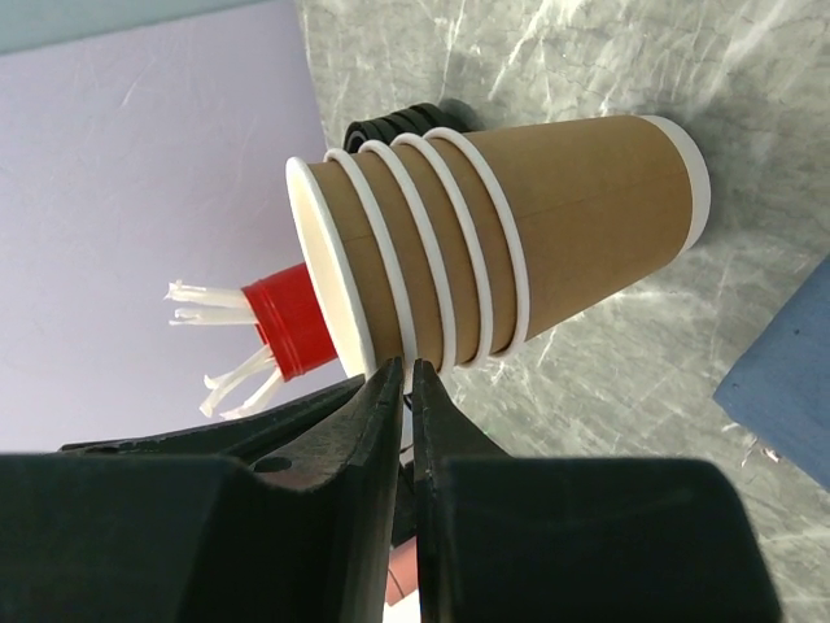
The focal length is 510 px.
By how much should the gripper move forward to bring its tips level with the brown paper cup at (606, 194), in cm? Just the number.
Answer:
5.4
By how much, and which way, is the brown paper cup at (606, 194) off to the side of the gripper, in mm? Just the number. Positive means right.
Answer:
+64
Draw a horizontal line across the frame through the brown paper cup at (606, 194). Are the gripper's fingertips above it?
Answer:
no
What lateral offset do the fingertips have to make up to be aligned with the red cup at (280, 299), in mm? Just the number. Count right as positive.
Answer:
-133
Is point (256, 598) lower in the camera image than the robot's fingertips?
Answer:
yes
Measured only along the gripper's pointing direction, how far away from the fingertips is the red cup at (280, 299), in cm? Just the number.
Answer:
23.3
